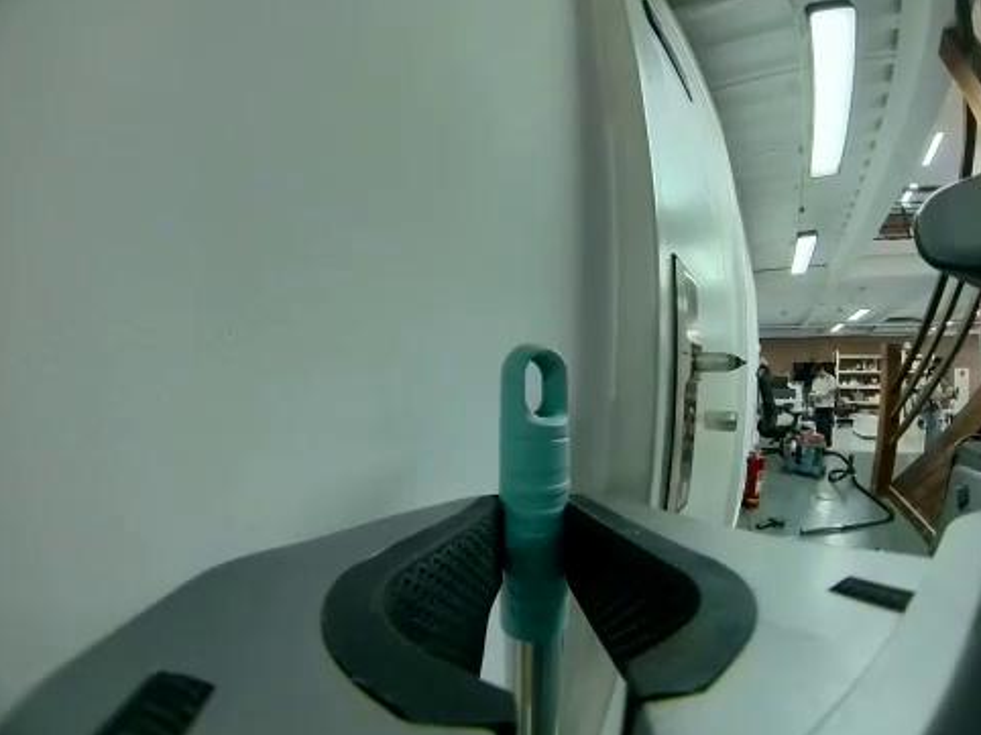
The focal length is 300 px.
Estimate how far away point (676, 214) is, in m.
0.396
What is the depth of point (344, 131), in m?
0.078
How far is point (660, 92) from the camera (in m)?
0.402
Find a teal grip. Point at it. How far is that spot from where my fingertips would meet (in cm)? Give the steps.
Where the fingertips would meet: pixel (553, 491), depth ~ 11.0 cm
Teal grip: pixel (534, 434), depth ~ 9.2 cm
Ahead = object depth - fingertip depth = 9.2 - 11.0 = -1.8 cm
Right of the fingertips ~ -0.7 cm
Down from the fingertips ~ -2.7 cm
Distance = sqrt(ahead**2 + right**2 + down**2) = sqrt((-1.8)**2 + (-0.7)**2 + (-2.7)**2) = 3.3 cm
